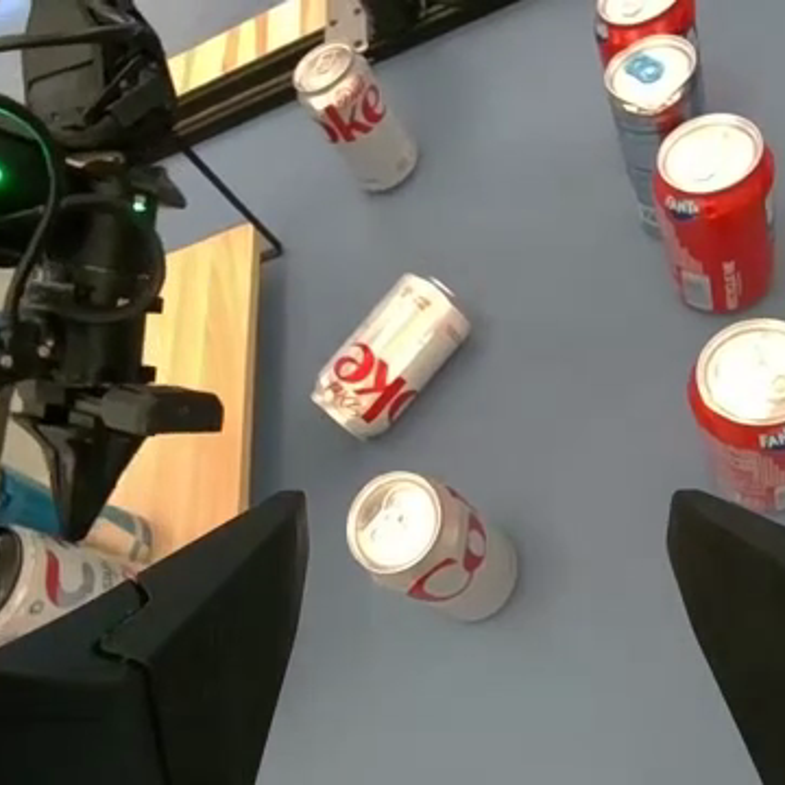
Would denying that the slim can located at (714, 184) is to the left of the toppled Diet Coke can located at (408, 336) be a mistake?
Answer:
No
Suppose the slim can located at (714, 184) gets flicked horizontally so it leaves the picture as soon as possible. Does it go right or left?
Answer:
Right
